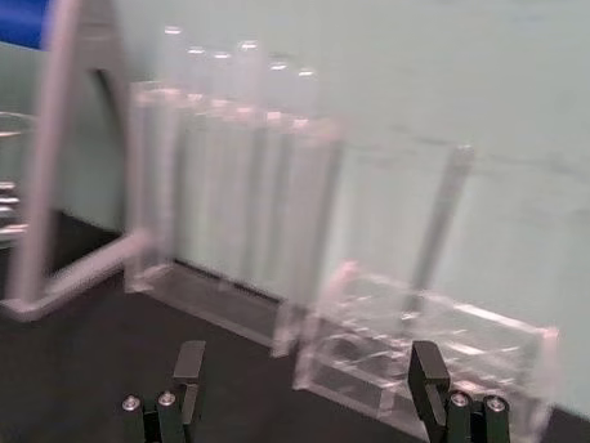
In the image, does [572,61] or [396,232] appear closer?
[572,61]

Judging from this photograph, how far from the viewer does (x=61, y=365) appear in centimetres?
36.5

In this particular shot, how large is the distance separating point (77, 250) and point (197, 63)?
0.248 metres

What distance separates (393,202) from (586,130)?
14.1cm

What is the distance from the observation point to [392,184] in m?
0.398

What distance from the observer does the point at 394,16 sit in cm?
35.3

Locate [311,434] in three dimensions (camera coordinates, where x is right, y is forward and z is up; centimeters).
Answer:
(1.1, 34.2, -14.1)

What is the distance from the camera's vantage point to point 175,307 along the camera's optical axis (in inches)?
17.44

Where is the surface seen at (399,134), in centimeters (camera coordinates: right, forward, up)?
(7.9, 38.1, 6.6)

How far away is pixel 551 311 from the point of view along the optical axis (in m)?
0.376

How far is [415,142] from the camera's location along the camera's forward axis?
1.240 feet

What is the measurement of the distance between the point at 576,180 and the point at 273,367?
0.253 meters

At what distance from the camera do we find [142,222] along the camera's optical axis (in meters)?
0.443

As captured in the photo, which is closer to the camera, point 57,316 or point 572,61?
point 572,61

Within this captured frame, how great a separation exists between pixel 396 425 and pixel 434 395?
23.1 cm

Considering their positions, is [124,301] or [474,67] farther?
[124,301]

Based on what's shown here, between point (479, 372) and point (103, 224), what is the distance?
1.336 ft

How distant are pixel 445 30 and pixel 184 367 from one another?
29.2 cm

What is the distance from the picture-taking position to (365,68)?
376 mm

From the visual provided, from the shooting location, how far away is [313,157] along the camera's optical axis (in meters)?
0.398

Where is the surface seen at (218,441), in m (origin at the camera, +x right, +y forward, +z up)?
(-0.049, 0.328, -0.140)
